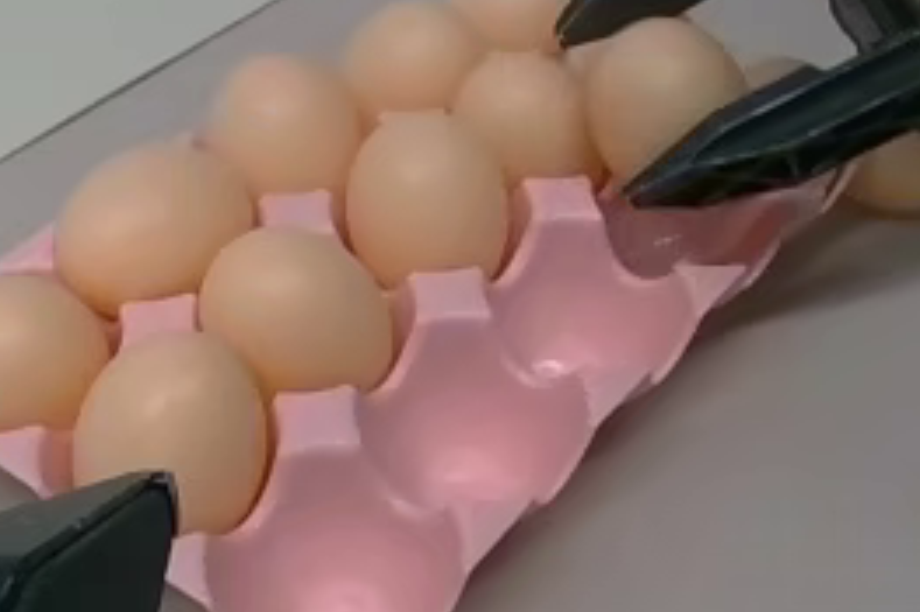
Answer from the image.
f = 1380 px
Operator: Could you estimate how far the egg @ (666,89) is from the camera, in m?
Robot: 0.326
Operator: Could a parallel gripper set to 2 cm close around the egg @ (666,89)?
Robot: nope
